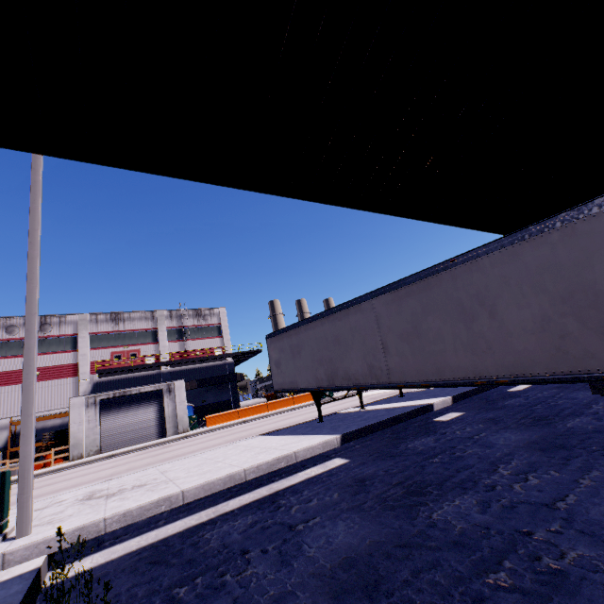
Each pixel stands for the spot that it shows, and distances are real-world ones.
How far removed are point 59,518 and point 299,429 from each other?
688cm

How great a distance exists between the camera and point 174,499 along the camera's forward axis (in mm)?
5676

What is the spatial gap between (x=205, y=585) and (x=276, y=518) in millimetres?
1574

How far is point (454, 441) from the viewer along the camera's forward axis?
23.8 feet

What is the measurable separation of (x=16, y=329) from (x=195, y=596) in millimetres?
39429

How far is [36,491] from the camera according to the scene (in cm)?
1279

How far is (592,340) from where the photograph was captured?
492 centimetres

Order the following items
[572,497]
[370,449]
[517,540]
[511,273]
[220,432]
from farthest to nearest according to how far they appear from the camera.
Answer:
[220,432] → [370,449] → [511,273] → [572,497] → [517,540]

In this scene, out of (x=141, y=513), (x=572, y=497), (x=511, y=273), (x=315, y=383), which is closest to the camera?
(x=572, y=497)

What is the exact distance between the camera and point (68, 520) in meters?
5.43

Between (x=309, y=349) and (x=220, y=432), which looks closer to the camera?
(x=309, y=349)

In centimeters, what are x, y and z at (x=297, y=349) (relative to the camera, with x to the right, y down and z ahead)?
(-18, 201, 1271)

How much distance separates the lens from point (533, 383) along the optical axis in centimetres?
562

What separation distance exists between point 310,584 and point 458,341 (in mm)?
5384

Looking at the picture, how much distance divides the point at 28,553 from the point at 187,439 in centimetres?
2041

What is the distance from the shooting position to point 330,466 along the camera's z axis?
7102mm

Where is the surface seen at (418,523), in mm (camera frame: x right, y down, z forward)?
(1580, 3000, 4094)

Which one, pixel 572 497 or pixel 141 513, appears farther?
pixel 141 513

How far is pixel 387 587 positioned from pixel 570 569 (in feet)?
5.66

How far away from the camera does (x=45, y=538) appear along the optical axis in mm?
4707

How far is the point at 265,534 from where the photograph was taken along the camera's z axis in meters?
4.55

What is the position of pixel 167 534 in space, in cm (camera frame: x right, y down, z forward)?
(-230, 398, 517)

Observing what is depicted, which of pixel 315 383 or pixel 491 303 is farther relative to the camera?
pixel 315 383
